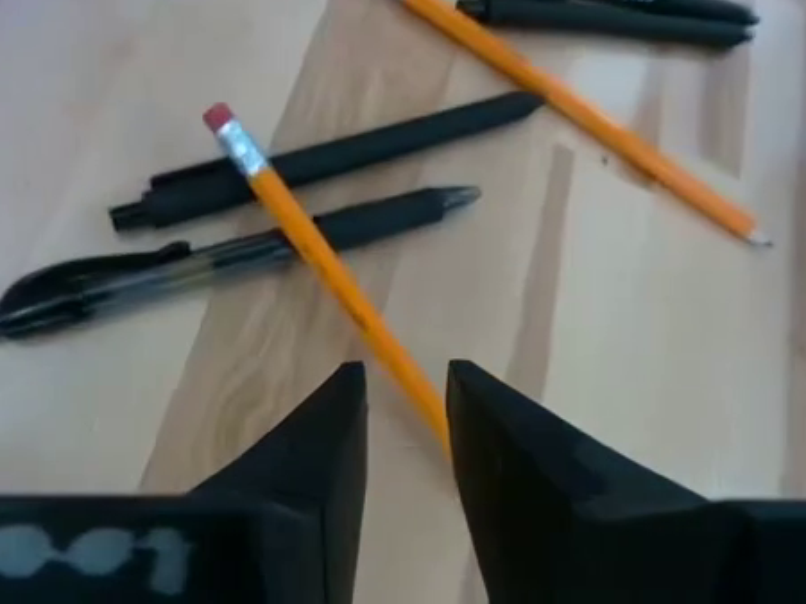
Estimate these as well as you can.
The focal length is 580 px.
With the black pen @ column 79, row 289 as the goal, is the required motion of the pencil @ column 574, row 104 to the left or to the right in the image?
A: left
B: right
Answer:
A
Would you say the black pen @ column 79, row 289 is closer to the viewer than the pencil @ column 574, row 104, or farther from the viewer?
A: closer
B: farther
Answer:
A
Gripper should back off from the pencil @ column 574, row 104. Down or up in the image?
A: down
B: up
Answer:
A
